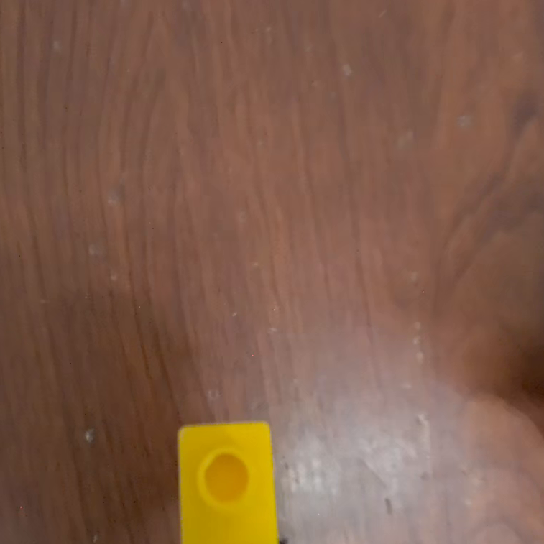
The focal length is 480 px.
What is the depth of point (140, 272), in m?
0.119
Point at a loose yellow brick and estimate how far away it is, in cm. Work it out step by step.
Location: (227, 506)
Edge pixels: (181, 538), (278, 532)
Size in the image = sqrt((278 - 181)^2 + (538 - 532)^2) = 97 px
True size ≈ 1.5 cm
Distance = focal length * true size / size in the image = 480 * 1.5 / 97 = 7.4 cm
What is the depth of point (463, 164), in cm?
13.1
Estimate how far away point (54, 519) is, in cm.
11.9
